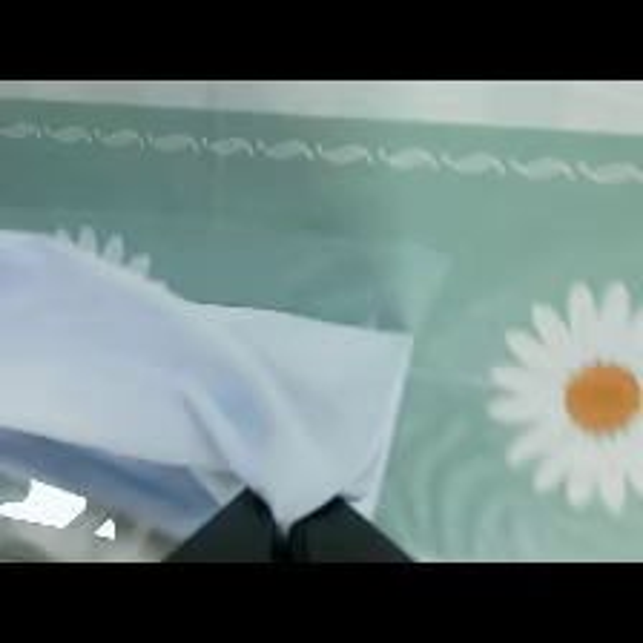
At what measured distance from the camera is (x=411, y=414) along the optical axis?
16.24 inches

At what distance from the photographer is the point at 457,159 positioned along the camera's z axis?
0.378 meters

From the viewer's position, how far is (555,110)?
36.1cm

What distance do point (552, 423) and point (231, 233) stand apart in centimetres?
22.8

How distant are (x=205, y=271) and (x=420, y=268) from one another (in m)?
0.137

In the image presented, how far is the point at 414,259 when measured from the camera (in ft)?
1.293

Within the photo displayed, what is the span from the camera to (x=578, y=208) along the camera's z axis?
367 millimetres

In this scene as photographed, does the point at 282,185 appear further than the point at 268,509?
Yes

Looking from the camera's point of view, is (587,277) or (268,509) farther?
(587,277)

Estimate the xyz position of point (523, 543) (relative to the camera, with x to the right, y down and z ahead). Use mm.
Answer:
(153, 116, 411)

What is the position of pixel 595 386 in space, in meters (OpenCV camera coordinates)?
(0.183, 0.016, 0.382)

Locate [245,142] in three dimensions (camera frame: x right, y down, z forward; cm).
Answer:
(-2.1, -13.3, 40.4)

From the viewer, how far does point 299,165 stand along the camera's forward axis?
1.311ft

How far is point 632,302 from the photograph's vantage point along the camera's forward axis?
0.369 m

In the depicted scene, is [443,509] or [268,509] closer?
[268,509]

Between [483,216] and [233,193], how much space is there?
15.1 cm

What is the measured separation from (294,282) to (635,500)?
9.47 inches

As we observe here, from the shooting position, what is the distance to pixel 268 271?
1.367ft

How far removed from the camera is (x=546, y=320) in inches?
15.01

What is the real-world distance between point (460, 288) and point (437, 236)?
0.034 meters

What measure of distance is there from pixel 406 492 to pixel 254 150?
0.236m
